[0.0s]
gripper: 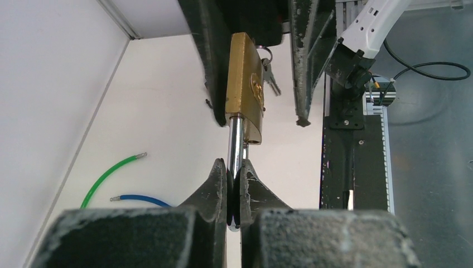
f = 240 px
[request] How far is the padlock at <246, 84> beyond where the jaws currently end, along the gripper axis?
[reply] 1.0 inches
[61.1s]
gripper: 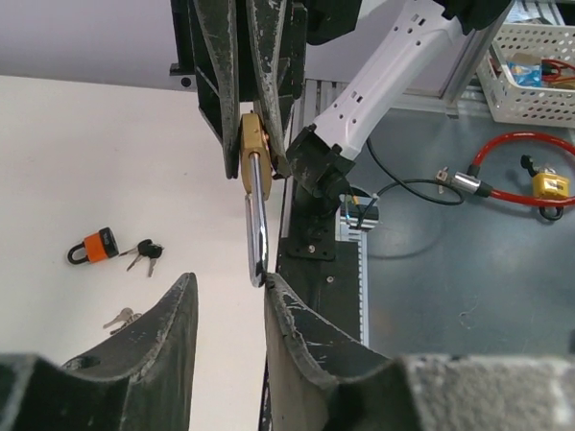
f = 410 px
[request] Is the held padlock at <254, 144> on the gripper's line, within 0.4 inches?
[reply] no
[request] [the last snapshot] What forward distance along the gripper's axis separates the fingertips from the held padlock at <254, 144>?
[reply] 2.2 inches
